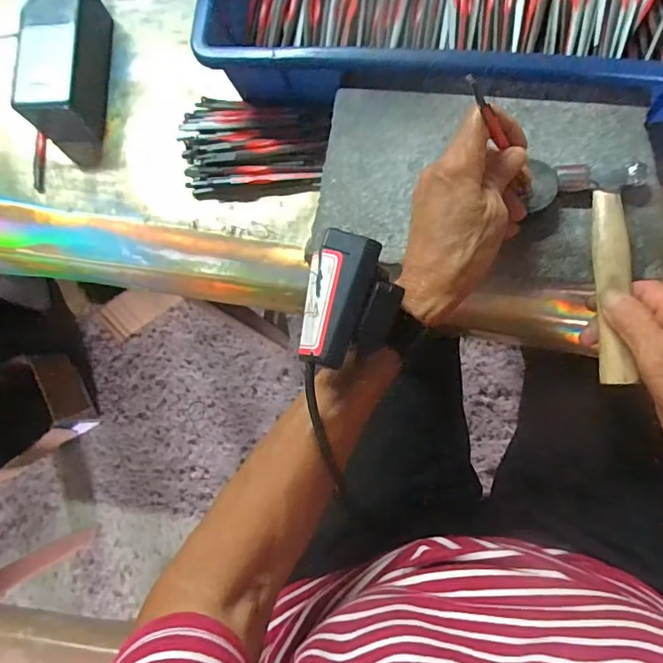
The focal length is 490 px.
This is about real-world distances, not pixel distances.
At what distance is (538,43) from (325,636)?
43.0 centimetres

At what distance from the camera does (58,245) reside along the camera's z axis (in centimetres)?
46.2

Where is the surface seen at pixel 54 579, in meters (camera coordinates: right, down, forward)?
(-0.508, 0.456, 0.926)

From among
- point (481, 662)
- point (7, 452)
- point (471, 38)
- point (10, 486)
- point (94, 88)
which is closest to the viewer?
point (481, 662)

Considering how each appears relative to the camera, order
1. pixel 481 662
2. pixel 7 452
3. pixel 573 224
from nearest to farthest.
pixel 481 662, pixel 573 224, pixel 7 452

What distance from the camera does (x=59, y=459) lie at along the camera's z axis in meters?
0.98

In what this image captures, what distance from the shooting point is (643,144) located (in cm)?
34.4

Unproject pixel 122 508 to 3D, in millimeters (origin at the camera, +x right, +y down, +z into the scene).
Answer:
(-392, 333, 945)

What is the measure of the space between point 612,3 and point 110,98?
42.2 cm

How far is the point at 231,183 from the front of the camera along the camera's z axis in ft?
1.39

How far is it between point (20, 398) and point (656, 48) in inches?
37.52

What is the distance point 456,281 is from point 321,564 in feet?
0.83

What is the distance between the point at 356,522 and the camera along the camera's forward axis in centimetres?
40.4

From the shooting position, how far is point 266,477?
0.863 ft

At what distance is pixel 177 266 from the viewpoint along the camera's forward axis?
1.444 ft

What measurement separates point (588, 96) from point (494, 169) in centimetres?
14.7

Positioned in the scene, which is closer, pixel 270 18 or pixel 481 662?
pixel 481 662

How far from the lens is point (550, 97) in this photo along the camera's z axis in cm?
35.8

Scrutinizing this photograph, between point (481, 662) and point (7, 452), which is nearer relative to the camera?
point (481, 662)

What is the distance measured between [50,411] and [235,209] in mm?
630

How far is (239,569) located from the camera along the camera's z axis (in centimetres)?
24.6

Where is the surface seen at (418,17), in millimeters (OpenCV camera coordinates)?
(70, -251, 395)

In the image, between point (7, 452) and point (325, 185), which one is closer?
point (325, 185)
